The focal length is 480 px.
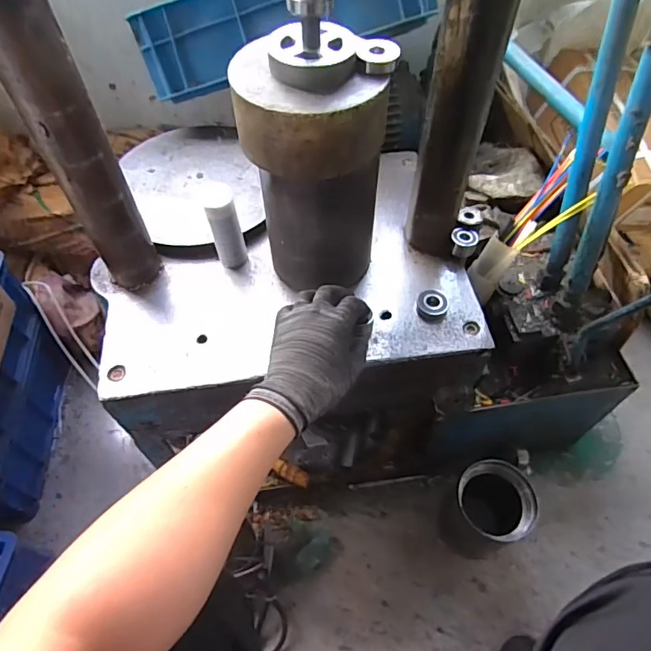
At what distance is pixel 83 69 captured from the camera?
945mm

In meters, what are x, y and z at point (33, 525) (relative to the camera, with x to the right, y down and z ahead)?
(-0.542, 0.373, 0.892)

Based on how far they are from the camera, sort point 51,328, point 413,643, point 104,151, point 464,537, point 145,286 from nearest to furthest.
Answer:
point 104,151 → point 145,286 → point 413,643 → point 464,537 → point 51,328

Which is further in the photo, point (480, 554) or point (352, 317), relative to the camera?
point (480, 554)

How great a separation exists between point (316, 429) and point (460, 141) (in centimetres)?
56.2

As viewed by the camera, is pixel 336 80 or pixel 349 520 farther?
pixel 349 520

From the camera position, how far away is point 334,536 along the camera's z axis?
33.85 inches

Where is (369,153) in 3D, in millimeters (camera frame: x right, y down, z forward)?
(43, -167, 466)

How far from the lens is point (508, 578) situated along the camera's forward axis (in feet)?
2.720

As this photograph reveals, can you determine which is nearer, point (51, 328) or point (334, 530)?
point (334, 530)

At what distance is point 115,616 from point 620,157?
612mm

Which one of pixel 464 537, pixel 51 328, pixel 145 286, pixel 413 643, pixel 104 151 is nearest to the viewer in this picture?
pixel 104 151

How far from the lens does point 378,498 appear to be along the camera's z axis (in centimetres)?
89.7

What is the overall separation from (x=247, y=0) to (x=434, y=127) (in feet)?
1.240

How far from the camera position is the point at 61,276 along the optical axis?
1.041m

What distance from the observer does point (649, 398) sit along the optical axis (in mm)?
1005

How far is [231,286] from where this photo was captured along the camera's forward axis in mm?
644

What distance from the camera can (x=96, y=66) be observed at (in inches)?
37.97

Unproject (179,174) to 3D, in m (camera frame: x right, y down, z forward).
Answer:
(-0.221, -0.229, 0.730)

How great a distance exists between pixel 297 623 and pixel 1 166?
1.044 meters

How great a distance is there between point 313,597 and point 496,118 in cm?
103.8

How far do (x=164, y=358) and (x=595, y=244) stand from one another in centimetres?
54.4

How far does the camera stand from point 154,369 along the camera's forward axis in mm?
556
